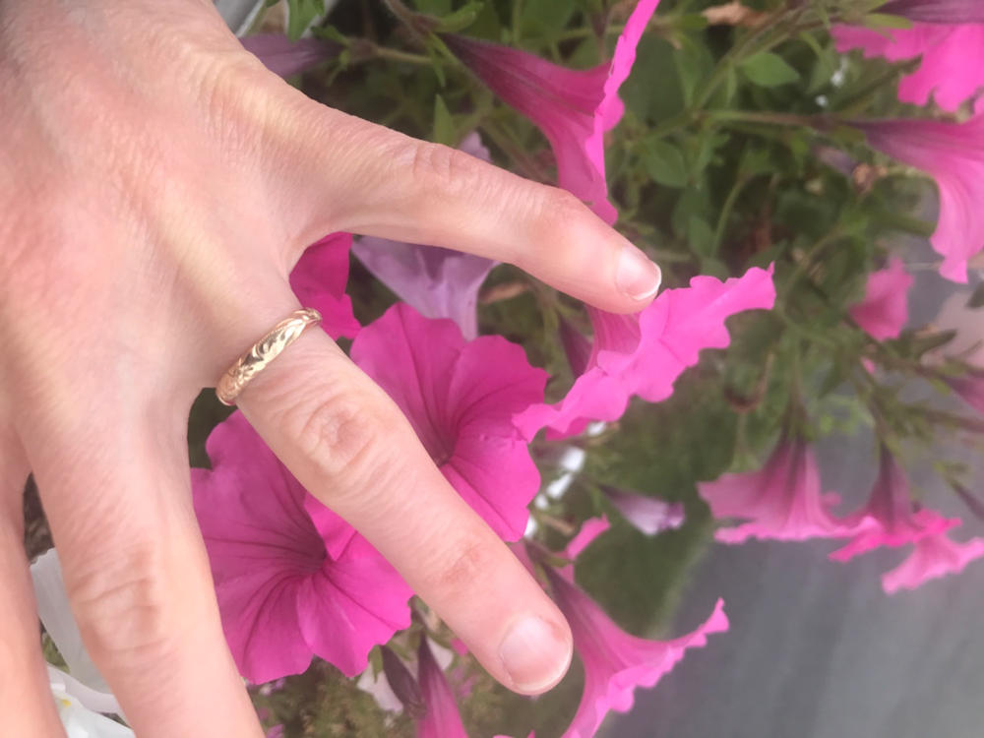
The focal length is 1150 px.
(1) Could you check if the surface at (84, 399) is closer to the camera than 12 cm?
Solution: no
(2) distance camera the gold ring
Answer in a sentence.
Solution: The gold ring sits 19.3 cm from the camera.
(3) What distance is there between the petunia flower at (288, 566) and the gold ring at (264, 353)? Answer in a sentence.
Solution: The petunia flower at (288, 566) and the gold ring at (264, 353) sit about 4.6 cm from each other.
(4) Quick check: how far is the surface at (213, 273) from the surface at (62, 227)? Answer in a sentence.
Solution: The straight-line distance between the surface at (213, 273) and the surface at (62, 227) is 2.5 cm.
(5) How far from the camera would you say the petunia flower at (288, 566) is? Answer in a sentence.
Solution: In camera coordinates, the petunia flower at (288, 566) has a depth of 21.6 cm.
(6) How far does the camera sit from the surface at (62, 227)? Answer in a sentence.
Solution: The distance from the camera to the surface at (62, 227) is 19.1 cm.
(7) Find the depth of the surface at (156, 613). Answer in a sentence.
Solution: In this image, the depth of the surface at (156, 613) is roughly 18.6 cm.
